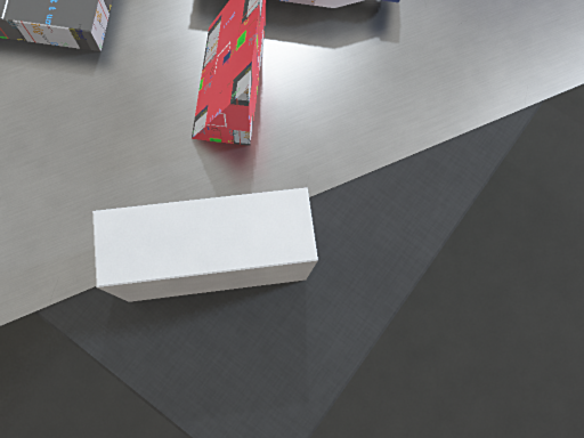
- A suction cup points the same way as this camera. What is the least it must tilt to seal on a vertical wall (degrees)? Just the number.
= 76
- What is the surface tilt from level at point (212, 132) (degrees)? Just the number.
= 90
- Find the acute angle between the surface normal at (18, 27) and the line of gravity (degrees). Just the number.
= 89
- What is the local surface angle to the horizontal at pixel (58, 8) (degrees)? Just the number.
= 0
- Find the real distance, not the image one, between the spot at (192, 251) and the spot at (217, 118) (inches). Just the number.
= 4.0
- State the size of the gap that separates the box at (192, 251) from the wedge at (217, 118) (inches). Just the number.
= 2.3
